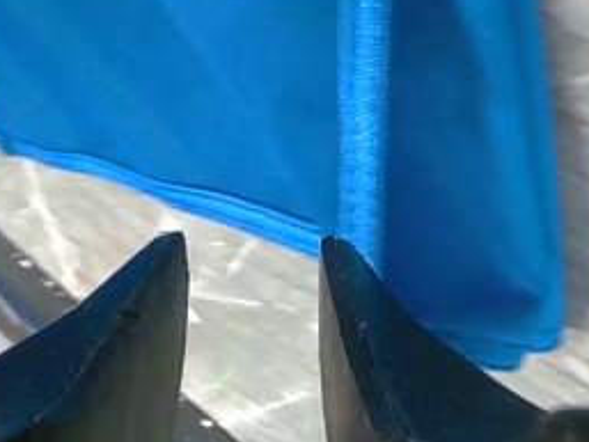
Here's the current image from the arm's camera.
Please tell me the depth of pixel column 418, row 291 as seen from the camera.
About 20.6 centimeters.
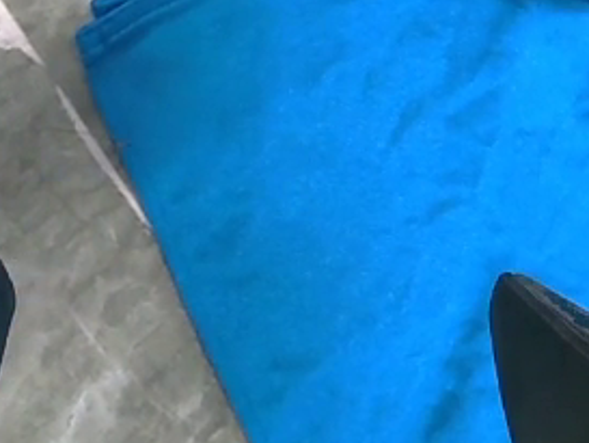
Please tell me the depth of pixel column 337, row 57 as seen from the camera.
About 30.8 centimeters.
